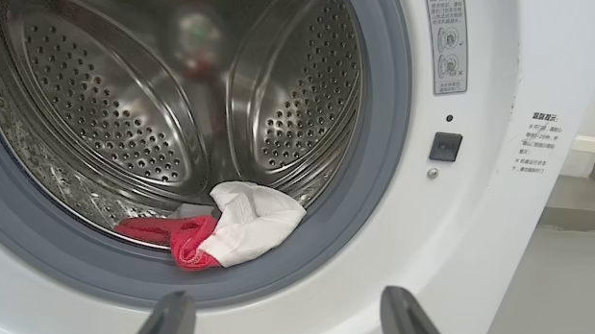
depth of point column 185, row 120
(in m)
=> 0.693 meters
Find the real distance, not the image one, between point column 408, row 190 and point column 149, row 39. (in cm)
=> 43.3 centimeters
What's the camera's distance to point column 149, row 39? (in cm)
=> 64.3 centimeters
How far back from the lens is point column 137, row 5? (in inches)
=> 24.4 inches
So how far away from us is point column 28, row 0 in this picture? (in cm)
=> 57.8 centimeters
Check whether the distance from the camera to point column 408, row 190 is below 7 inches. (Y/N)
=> N
